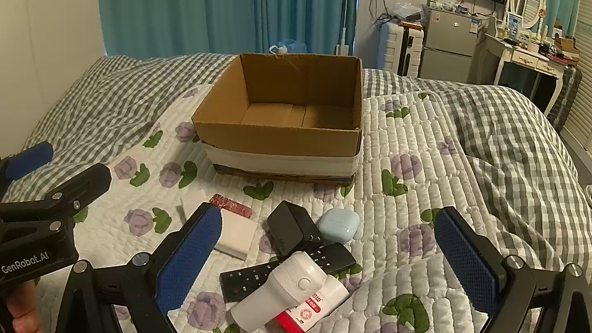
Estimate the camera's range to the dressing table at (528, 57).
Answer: 144.0 cm
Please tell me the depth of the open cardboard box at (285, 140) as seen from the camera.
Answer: 29.8 cm
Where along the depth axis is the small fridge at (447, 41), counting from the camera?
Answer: 161.2 cm
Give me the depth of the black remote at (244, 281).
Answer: 21.9 cm
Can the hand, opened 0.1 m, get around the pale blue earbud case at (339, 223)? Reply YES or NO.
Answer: YES
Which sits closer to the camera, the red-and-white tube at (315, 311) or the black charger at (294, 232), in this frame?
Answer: The red-and-white tube
